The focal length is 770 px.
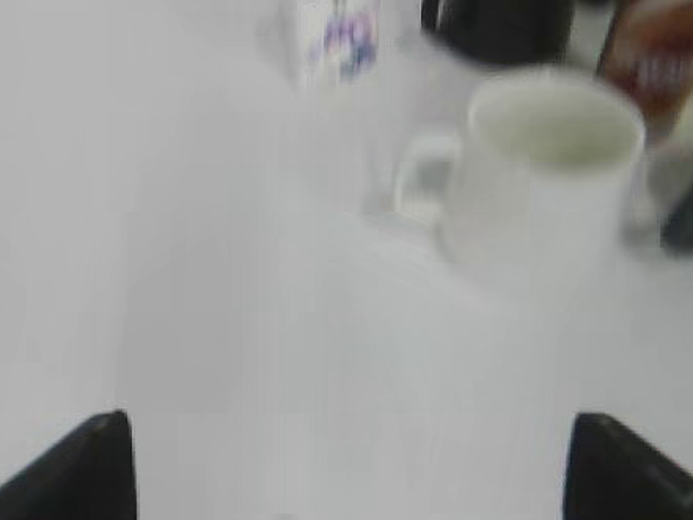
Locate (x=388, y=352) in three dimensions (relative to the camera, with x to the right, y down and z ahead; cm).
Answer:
(2.0, 4.5, 37.1)

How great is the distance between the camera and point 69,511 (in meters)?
0.095

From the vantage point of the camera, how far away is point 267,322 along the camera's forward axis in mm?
382

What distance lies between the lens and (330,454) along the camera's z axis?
0.334 m

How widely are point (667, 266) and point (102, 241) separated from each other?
0.987ft

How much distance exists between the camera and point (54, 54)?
1.757ft

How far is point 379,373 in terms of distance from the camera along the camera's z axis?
36.3cm

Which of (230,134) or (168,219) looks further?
(230,134)

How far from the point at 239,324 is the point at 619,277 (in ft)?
0.649

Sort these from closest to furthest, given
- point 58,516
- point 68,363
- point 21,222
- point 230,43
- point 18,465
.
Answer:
point 58,516 < point 18,465 < point 68,363 < point 21,222 < point 230,43

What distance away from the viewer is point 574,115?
1.294 feet

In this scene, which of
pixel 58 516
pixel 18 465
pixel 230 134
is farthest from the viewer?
pixel 230 134

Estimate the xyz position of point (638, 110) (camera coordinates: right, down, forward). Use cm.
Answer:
(17.2, -8.8, 46.2)

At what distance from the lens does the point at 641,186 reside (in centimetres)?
45.5

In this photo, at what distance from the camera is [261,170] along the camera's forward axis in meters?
0.459

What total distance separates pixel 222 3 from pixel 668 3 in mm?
318

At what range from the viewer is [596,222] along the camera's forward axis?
36.2 cm

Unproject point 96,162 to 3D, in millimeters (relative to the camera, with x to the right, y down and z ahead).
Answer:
(-149, -58, 460)

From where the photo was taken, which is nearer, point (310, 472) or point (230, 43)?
point (310, 472)

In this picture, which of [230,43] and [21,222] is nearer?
[21,222]

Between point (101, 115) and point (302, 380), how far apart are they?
240 mm

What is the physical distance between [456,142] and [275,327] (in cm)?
12.6

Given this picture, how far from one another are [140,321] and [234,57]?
0.233 meters
